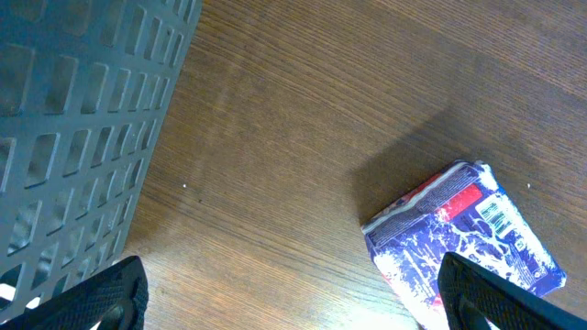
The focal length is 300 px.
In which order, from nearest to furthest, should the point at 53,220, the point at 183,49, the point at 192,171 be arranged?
the point at 53,220 → the point at 183,49 → the point at 192,171

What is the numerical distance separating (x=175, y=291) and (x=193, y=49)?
10.13 inches

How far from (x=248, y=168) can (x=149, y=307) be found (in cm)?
19.6

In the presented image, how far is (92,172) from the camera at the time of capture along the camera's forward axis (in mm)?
183

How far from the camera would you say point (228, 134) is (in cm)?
29.7

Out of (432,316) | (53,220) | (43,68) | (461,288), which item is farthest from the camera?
(432,316)

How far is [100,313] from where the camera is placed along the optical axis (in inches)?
2.87

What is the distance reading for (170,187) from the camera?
1.010ft

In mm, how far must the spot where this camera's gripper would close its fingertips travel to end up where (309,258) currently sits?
228

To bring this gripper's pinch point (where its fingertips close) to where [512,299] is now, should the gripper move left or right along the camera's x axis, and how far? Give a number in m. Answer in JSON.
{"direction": "right", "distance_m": 0.051}

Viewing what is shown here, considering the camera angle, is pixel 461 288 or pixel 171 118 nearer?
pixel 461 288

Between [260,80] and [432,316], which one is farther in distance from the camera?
[260,80]

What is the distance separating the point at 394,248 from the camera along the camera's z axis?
0.248 meters

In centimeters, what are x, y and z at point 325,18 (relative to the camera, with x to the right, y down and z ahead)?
(2.7, -13.7, 27.7)

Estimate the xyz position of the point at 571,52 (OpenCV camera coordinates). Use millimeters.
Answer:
(253, -104, 271)

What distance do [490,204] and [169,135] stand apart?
0.298 m

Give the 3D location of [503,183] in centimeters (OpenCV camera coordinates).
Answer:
(20.6, 1.8, 29.2)

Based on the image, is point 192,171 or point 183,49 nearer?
point 183,49

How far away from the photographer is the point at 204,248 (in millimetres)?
317

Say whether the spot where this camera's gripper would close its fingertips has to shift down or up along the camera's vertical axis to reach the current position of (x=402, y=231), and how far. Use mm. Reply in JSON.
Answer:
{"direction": "down", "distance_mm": 23}

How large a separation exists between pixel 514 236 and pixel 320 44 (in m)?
0.234

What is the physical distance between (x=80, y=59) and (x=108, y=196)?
12.3 centimetres

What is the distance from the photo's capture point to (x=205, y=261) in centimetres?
31.9

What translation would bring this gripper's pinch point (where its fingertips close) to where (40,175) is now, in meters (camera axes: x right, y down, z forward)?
(-0.118, -0.029, 0.043)

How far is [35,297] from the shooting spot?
0.569ft

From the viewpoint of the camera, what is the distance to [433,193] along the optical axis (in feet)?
0.861

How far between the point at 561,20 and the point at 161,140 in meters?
0.392
